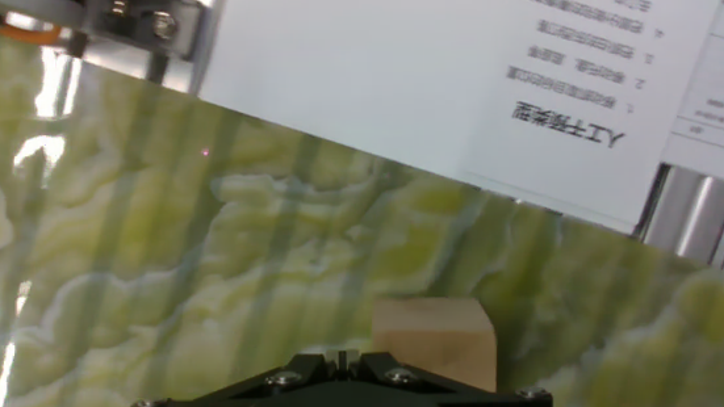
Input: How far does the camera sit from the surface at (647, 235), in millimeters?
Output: The camera is 280 mm from the surface at (647, 235).
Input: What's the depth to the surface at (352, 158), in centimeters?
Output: Looks like 28 cm.
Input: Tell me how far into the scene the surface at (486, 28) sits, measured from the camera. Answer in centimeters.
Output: Approximately 27 cm.
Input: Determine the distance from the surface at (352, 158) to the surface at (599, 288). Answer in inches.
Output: My estimate is 5 in.
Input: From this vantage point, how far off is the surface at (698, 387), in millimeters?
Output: 286 mm.
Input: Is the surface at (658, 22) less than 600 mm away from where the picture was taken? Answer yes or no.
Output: Yes
